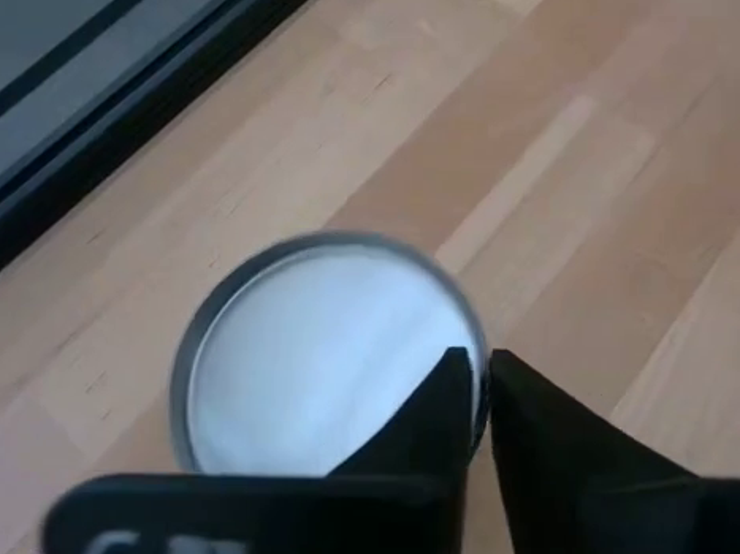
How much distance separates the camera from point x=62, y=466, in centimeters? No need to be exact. Around 21 cm.
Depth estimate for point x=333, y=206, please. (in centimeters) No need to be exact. I'd estimate 22 cm.
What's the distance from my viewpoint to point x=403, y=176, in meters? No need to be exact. Roughly 0.21 m.
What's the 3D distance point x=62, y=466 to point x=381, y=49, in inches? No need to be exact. I get 8 in.
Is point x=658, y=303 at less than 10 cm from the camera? no
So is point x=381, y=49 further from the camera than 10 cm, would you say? yes
